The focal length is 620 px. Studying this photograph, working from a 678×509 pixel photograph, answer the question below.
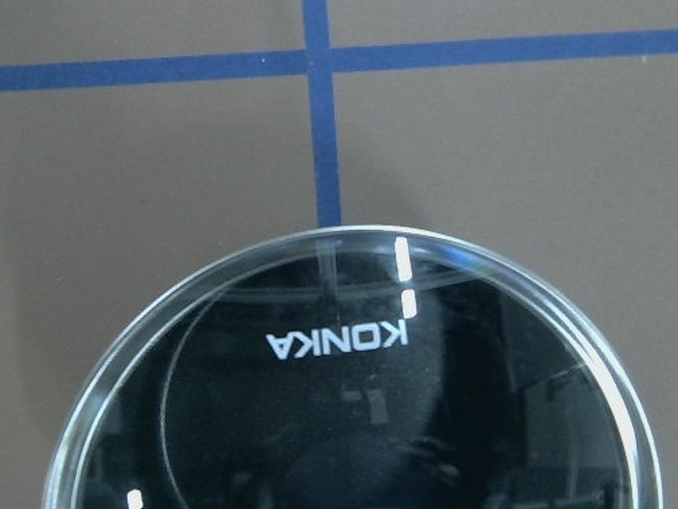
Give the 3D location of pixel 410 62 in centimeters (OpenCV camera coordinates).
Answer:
(2.9, -7.9, 25.6)

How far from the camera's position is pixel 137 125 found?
0.820ft

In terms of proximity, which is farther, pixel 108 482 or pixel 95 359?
pixel 95 359

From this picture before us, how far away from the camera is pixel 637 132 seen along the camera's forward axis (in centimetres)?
26.7

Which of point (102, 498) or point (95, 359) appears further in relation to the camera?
point (95, 359)

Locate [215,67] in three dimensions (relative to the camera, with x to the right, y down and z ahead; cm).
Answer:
(-5.0, -7.6, 25.0)

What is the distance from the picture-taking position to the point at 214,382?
0.750ft

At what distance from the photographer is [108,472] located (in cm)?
21.9

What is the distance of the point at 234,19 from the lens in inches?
9.80

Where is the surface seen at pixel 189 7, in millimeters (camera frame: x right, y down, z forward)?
(-60, -100, 247)

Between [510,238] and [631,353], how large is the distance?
75mm

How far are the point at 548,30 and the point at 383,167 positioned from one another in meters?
0.089

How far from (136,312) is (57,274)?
0.036 metres

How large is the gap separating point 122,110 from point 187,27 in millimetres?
43

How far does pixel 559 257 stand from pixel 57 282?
8.30 inches

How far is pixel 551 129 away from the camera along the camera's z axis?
10.39 inches

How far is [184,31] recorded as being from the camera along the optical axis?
0.813 ft

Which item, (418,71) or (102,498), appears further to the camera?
(418,71)

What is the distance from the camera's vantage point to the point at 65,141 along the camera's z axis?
0.248 meters

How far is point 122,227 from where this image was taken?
0.831 feet

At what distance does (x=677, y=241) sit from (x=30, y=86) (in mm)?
279
